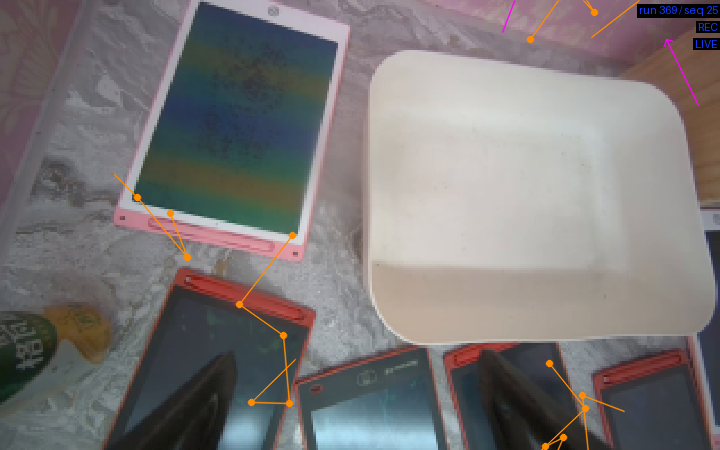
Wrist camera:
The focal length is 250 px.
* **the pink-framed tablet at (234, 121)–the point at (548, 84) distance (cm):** 35
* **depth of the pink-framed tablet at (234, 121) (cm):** 28
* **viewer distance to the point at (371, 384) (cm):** 26
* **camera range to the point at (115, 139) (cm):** 26
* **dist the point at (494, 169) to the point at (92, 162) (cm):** 45
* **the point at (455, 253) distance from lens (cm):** 29
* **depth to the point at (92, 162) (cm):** 26
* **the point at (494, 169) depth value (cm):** 32
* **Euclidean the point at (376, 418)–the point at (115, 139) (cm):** 38
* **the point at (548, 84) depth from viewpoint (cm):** 28
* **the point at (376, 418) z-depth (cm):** 26
